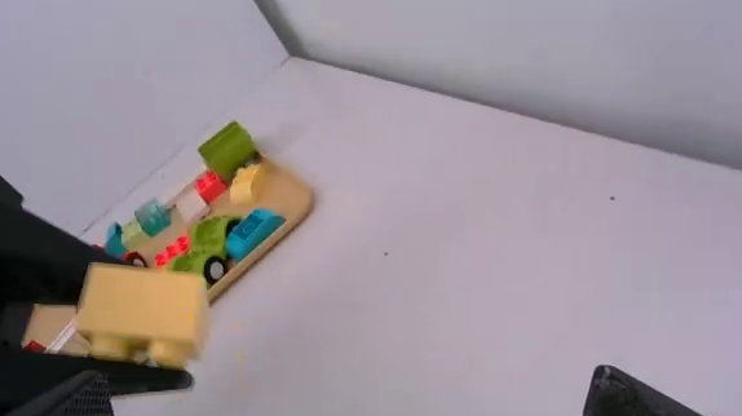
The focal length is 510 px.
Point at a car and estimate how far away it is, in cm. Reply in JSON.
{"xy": [256, 228], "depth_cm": 50.9}
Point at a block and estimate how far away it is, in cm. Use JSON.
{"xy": [136, 309], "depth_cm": 14.4}
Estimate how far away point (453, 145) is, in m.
0.49
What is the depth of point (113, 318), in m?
0.14
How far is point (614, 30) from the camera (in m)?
0.35
